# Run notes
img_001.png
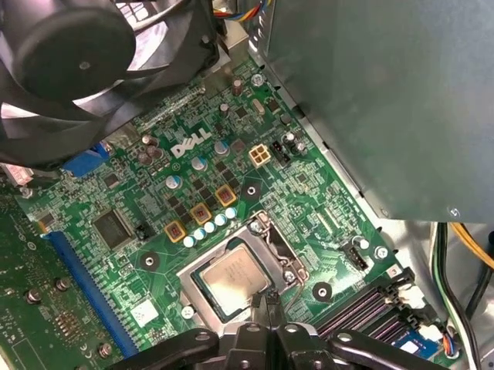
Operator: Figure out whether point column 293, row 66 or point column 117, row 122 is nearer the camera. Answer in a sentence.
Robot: The nearer one is point column 117, row 122.
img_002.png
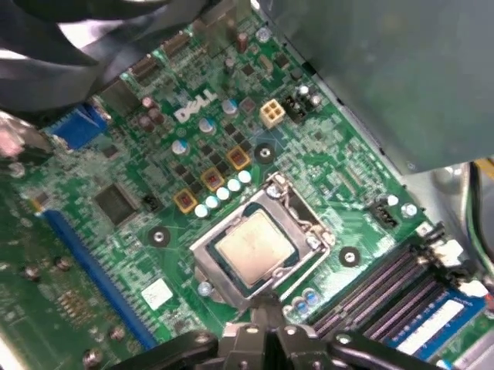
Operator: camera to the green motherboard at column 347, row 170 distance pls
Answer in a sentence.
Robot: Its depth is about 0.176m.
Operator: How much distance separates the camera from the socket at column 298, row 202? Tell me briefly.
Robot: Maybe 0.171m.
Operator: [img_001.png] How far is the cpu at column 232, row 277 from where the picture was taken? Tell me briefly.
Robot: About 0.180m from the camera.
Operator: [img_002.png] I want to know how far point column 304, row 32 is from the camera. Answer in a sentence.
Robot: Its depth is about 0.170m.
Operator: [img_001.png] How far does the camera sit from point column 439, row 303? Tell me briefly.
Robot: Approximately 0.190m.
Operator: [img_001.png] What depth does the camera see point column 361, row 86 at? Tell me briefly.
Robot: 0.128m.
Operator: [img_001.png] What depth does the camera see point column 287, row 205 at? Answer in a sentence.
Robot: It's about 0.190m away.
